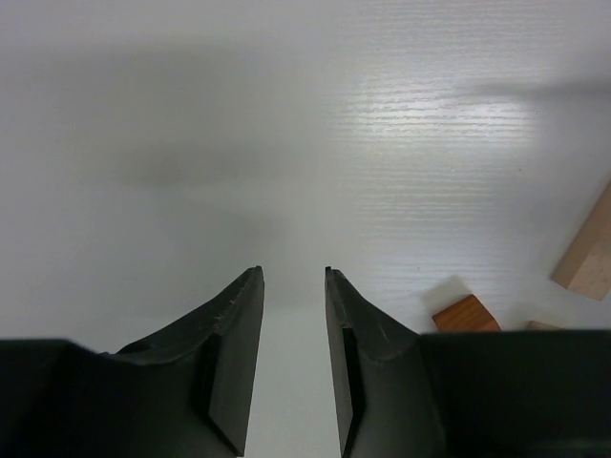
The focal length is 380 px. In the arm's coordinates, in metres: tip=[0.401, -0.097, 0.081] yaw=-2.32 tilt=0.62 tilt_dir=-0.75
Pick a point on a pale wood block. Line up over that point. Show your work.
Pale wood block: pixel (584, 269)
Spot straight below the gripper: (296, 230)
Error right in the image ≈ 0.163 m
Error up in the image ≈ -0.021 m
Image right, in the arm's axes = (cos(yaw), sin(yaw)) = (cos(-2.32), sin(-2.32)) = (-0.681, -0.732)
Image up, in the arm's axes = (-sin(yaw), cos(yaw)) = (0.732, -0.681)
Move = error right · image right + error up · image up = 0.163 · (-0.681, -0.732) + (-0.021) · (0.732, -0.681) = (-0.126, -0.105) m
Target = tip + move = (0.401, -0.097) + (-0.126, -0.105) = (0.275, -0.202) m
Length of the move = √((-0.126)² + (-0.105)²) = 0.164 m
Already lined up (within 0.02 m)? 0.164 ≥ 0.02, so no
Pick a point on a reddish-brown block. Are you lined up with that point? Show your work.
Reddish-brown block: pixel (468, 315)
Spot straight below the gripper: (296, 230)
Error right in the image ≈ 0.100 m
Error up in the image ≈ -0.050 m
Image right, in the arm's axes = (cos(yaw), sin(yaw)) = (cos(-2.32), sin(-2.32)) = (-0.681, -0.732)
Image up, in the arm's axes = (-sin(yaw), cos(yaw)) = (0.732, -0.681)
Move = error right · image right + error up · image up = 0.100 · (-0.681, -0.732) + (-0.050) · (0.732, -0.681) = (-0.105, -0.039) m
Target = tip + move = (0.401, -0.097) + (-0.105, -0.039) = (0.296, -0.136) m
Length of the move = √((-0.105)² + (-0.039)²) = 0.112 m
Lined up (within 0.02 m)? 0.112 ≥ 0.02, so no
